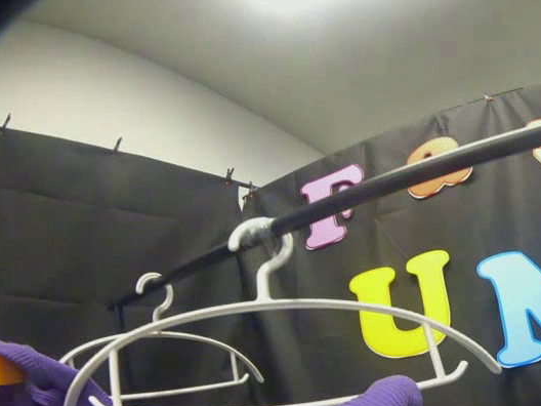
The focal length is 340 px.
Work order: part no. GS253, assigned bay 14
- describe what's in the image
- White hangers hang on a dark rail in front of black sheeting with colorful cutout letters, with purple ribbed material at the bottom and left edges.
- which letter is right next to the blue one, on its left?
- The yellow U is just to the left of the blue letter.
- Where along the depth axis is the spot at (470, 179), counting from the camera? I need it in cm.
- 82.5 centimetres
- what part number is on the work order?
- The part number is GS253.
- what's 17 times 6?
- 17 times 6 is 102.
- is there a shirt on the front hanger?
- No, it's empty.
